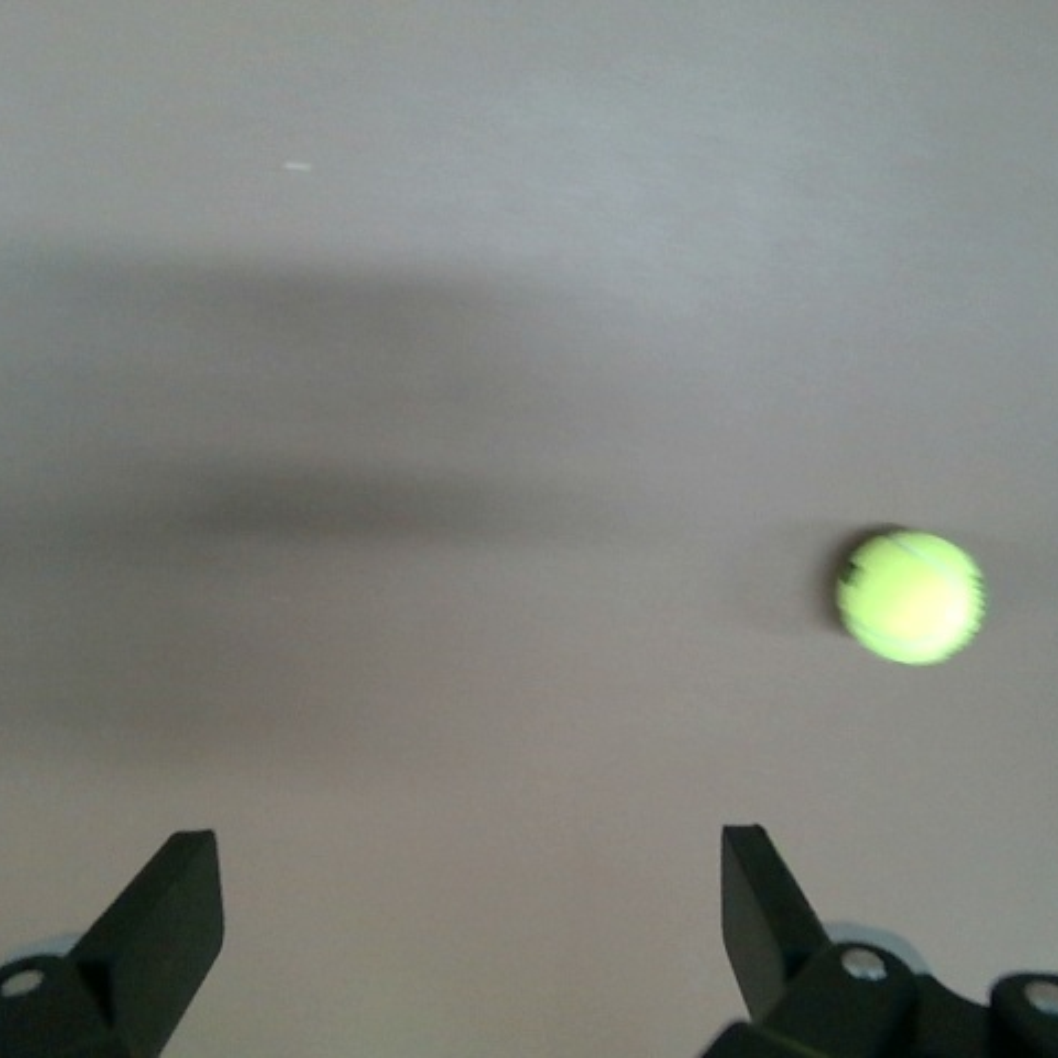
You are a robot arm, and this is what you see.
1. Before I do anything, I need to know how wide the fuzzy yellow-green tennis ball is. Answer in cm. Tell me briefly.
The true width of the fuzzy yellow-green tennis ball is 7.0 centimeters.
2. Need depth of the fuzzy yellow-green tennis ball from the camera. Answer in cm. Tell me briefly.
The camera sees the fuzzy yellow-green tennis ball at a depth of 42.5 centimeters.
